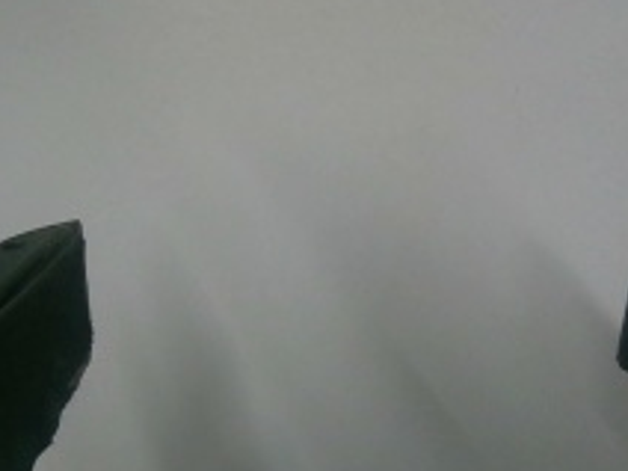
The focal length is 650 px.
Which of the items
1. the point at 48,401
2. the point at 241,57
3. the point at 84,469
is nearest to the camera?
the point at 48,401

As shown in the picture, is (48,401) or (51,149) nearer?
(48,401)

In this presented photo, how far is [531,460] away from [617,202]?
0.071 metres

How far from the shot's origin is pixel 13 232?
16.0 centimetres

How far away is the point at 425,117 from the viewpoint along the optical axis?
0.180 meters

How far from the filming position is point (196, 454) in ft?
0.430

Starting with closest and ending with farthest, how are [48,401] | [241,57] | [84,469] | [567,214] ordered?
[48,401] → [84,469] → [567,214] → [241,57]

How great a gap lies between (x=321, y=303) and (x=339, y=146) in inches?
1.87

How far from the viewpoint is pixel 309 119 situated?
0.179 metres

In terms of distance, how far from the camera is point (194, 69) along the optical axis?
19.1cm

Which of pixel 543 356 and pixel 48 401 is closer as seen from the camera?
pixel 48 401

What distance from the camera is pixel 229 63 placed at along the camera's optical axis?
192mm

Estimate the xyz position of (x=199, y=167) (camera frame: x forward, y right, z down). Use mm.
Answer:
(170, -30, -18)

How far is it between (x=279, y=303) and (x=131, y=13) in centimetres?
11.6

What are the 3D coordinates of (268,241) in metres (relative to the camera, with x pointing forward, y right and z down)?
(0.158, -0.011, 0.001)

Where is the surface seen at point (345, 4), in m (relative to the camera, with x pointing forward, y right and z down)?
(0.206, 0.010, -0.075)

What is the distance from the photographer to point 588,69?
19.0 cm

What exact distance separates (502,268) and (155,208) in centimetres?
8.7

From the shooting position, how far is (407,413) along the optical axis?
0.135m

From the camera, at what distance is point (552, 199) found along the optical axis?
16.5cm

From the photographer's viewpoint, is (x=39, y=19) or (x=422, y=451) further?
(x=39, y=19)

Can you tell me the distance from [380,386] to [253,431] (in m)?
0.028

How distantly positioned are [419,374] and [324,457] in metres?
0.027
